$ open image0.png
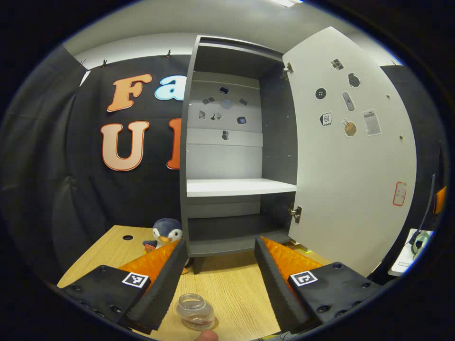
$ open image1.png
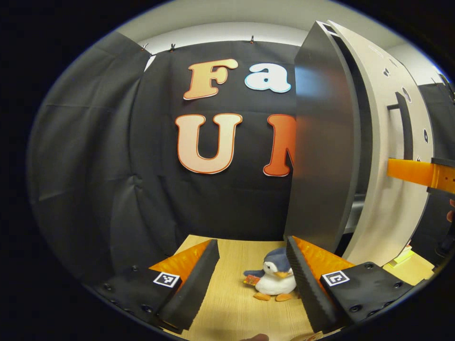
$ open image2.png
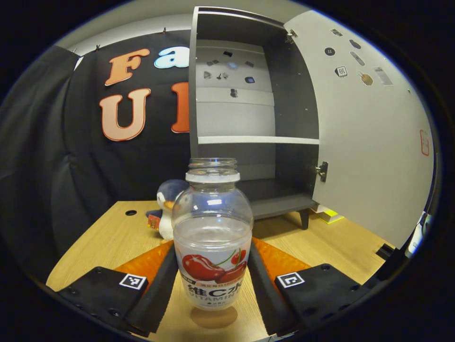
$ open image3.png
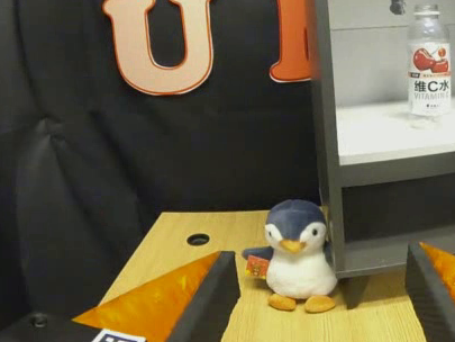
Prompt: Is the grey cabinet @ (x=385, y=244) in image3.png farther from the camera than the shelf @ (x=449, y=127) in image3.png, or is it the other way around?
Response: The grey cabinet

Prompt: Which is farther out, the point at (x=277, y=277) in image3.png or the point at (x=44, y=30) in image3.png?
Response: The point at (x=44, y=30) in image3.png

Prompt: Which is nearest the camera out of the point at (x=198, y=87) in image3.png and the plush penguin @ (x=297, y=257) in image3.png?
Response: The plush penguin @ (x=297, y=257) in image3.png

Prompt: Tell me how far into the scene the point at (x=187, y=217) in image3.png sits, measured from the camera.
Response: 1011 mm

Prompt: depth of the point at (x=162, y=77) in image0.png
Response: 750 mm

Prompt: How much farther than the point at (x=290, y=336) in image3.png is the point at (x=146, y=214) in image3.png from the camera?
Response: 629 mm

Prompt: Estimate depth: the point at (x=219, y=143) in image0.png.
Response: 682 mm

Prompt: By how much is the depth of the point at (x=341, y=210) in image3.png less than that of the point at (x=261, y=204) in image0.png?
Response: 245 mm

